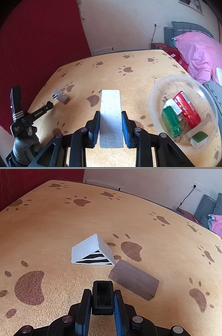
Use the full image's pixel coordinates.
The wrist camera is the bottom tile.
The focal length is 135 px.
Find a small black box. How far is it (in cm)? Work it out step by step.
Location: (102, 298)
Endpoints: (102, 315), (103, 280)
Size in pixels = sqrt((103 - 102)**2 + (315 - 280)**2) = 35 px
Real size ~ 3.1 cm
Depth = focal length * real size / size in pixels = 135 * 3.1 / 35 = 12.0 cm
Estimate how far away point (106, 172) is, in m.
1.303
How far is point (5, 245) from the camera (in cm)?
15.9
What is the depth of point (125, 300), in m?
0.146
